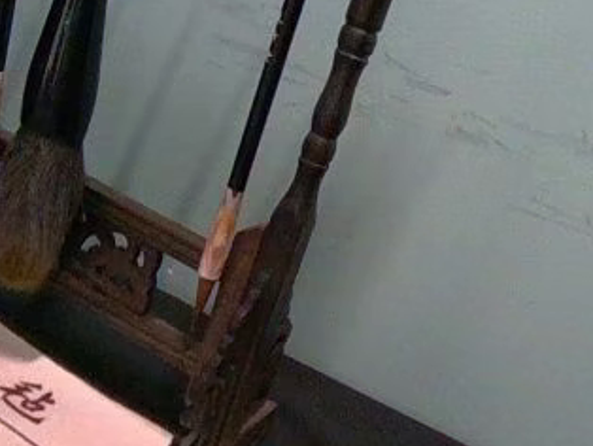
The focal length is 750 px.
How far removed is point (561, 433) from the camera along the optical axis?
0.39 metres

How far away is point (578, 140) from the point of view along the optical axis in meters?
0.36

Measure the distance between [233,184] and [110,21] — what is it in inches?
8.49

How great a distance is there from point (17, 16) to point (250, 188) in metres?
0.18

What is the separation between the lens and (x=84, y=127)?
0.31m

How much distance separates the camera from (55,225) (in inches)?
12.48

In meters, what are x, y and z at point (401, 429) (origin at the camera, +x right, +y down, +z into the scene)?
(0.059, 0.116, 0.405)

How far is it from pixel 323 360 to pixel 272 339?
0.13 metres

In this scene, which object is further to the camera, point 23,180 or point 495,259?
point 495,259

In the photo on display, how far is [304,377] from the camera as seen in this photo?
431 mm

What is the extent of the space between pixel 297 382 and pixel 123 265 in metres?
0.14

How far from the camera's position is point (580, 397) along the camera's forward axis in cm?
38.4

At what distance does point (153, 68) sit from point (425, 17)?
16.1 cm

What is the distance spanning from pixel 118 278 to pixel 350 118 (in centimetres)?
15.2

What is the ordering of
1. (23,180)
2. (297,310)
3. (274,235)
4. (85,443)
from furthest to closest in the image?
(297,310)
(85,443)
(23,180)
(274,235)

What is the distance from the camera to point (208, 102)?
44.1 centimetres

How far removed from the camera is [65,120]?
30.1 centimetres

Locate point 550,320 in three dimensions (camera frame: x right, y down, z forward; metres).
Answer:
(0.136, 0.052, 0.383)

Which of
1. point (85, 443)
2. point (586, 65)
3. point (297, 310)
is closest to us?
point (85, 443)

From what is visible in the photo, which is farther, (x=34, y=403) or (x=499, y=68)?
(x=499, y=68)

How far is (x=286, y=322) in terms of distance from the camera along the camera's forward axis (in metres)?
0.33

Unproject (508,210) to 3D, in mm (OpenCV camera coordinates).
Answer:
(111, -7, 383)

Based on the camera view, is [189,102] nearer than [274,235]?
No
